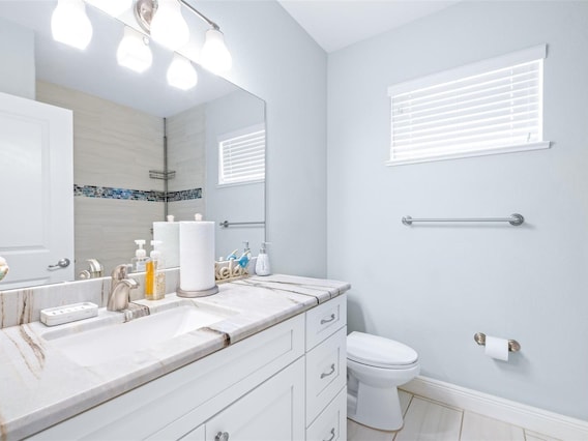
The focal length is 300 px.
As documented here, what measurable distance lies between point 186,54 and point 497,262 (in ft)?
6.48

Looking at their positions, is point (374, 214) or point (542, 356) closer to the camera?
point (542, 356)

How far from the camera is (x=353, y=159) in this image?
2224 millimetres

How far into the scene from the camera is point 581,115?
58.4 inches

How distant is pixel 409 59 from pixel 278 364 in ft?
6.72

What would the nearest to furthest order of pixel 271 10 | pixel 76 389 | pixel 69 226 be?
pixel 76 389 → pixel 69 226 → pixel 271 10

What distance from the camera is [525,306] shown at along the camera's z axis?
1629 mm

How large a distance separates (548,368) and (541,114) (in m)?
1.37

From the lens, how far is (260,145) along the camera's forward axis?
1.74m

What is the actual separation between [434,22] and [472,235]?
1393 millimetres

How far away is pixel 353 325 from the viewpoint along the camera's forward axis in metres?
2.25

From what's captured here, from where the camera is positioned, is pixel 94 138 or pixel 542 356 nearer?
pixel 94 138

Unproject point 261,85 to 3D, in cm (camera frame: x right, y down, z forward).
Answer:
(-19, -79, 174)

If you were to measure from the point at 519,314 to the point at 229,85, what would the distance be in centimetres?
202

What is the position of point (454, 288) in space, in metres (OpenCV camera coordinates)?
(1.01, 0.42, 1.83)

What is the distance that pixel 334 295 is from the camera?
1348 millimetres

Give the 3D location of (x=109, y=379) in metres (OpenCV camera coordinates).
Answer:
(-0.35, 0.30, 0.57)

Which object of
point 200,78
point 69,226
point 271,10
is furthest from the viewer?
point 271,10

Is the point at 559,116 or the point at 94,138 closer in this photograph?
the point at 94,138

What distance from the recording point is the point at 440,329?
1.88 m

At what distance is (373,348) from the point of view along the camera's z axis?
5.75 ft

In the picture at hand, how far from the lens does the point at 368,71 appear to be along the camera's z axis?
216cm

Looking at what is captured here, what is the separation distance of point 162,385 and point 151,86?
114 centimetres
